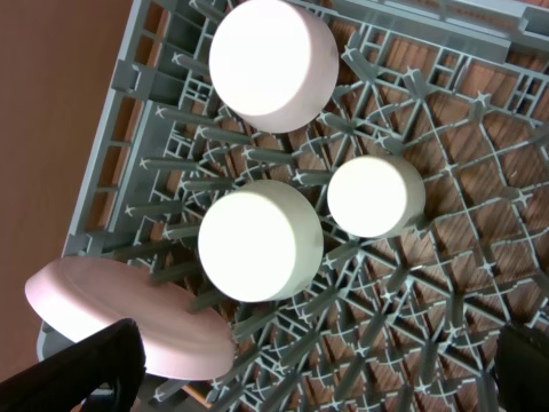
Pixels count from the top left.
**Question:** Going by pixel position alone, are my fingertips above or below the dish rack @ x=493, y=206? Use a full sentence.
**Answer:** The fingertips appear below the dish rack @ x=493, y=206 in the photo.

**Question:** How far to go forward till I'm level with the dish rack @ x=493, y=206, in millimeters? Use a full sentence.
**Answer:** Along the gripper's pointing direction, the dish rack @ x=493, y=206 lies ahead of the fingertips by 231 mm.

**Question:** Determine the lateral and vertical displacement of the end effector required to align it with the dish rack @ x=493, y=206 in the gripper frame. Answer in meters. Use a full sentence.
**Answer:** To center the dish rack @ x=493, y=206 on the tool axis, the gripper moves 0.156 m to the right and 0.068 m down.

